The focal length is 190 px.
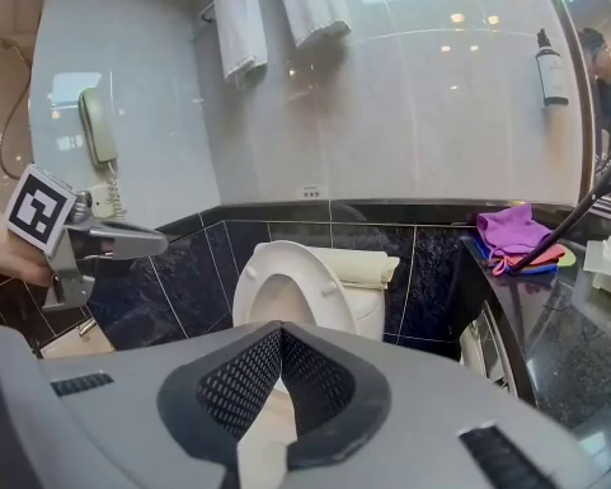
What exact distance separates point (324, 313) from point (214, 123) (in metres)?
0.717

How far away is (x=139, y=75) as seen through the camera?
32.8cm

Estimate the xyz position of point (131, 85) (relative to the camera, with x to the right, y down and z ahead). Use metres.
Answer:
(-0.512, -0.471, 0.321)

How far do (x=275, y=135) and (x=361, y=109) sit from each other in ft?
0.839

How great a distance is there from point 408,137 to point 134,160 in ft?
2.431

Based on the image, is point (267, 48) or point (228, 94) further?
point (228, 94)

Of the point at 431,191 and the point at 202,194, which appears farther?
the point at 202,194

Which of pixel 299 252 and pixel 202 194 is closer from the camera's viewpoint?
pixel 299 252

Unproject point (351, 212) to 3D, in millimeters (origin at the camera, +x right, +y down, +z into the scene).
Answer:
(127, -86, 521)

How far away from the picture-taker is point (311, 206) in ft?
1.842

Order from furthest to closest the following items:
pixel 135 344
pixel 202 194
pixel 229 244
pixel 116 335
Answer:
pixel 229 244
pixel 202 194
pixel 135 344
pixel 116 335

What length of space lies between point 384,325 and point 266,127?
0.754 m

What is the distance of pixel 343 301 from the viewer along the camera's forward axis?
0.390m

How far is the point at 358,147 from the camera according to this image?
44.0 centimetres

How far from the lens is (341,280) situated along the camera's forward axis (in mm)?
503

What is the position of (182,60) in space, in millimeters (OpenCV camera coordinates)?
(-440, -679, 434)

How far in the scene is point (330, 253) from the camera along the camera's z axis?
54.7cm

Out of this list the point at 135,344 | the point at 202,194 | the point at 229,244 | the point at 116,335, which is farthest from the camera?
the point at 229,244

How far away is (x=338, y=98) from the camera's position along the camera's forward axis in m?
0.401

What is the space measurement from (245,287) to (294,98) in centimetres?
53.9

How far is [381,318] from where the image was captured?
0.528m

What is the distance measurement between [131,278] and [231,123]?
59.8 centimetres

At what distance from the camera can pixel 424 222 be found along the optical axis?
17.82 inches
